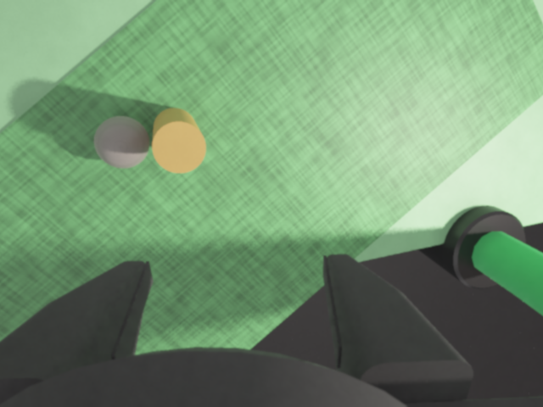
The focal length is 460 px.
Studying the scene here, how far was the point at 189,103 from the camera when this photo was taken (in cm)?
37.8

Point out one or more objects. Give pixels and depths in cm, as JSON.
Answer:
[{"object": "cylinder", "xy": [177, 141], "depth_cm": 30.1}, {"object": "ball", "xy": [121, 142], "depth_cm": 33.7}]

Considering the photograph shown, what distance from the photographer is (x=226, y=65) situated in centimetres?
37.5

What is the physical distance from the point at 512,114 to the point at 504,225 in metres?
0.114

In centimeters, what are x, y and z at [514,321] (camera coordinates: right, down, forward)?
(96.1, 46.8, 175.8)

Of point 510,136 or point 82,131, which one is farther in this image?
point 510,136

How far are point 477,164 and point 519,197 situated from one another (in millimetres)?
73

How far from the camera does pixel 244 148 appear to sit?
1.310ft

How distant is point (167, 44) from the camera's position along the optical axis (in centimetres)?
36.1

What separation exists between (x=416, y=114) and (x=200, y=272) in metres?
0.251

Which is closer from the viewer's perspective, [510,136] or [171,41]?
[171,41]

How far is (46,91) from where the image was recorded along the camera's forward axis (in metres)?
0.355

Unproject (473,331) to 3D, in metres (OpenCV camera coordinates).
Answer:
(0.777, 0.496, 1.722)

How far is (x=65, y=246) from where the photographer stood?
39.0cm

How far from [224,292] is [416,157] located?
22.7 centimetres

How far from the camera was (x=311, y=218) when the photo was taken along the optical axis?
434 mm

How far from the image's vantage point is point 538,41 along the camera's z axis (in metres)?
0.433
